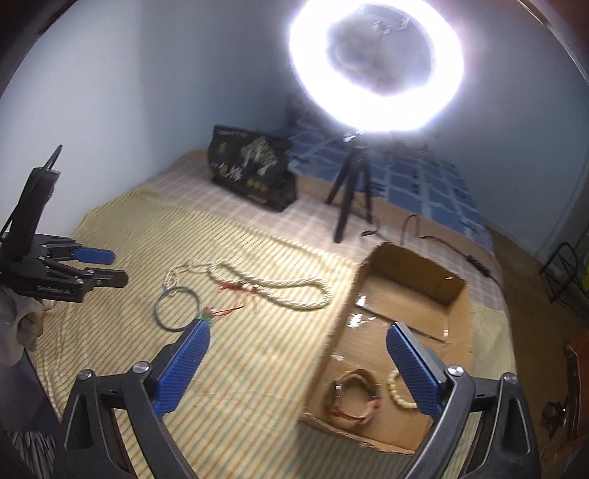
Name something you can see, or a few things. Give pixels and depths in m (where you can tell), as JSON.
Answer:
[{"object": "cable", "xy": [456, 251]}, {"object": "brown strap bracelet", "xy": [353, 398]}, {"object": "bangle", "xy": [177, 309]}, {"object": "box", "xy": [344, 314], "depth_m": 0.248}]

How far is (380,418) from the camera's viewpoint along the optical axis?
0.639 ft

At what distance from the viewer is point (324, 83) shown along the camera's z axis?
0.28 metres

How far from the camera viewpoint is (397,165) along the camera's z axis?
33.34 inches

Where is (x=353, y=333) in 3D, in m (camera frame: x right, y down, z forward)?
(0.073, 0.100, 0.276)

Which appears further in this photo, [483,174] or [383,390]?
[483,174]

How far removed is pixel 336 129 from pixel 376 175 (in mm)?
461

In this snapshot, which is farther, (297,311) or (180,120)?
(180,120)

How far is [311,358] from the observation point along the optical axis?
0.25m

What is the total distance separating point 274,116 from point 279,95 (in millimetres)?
115

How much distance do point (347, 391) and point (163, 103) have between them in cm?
75.8

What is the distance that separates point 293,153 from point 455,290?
68.9 cm

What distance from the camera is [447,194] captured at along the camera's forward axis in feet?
2.40

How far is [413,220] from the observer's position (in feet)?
1.64

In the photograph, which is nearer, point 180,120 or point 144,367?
point 144,367

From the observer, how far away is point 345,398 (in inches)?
8.34

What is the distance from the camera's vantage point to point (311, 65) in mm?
266

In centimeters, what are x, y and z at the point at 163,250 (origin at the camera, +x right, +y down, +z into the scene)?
(-23.3, -1.0, 34.7)
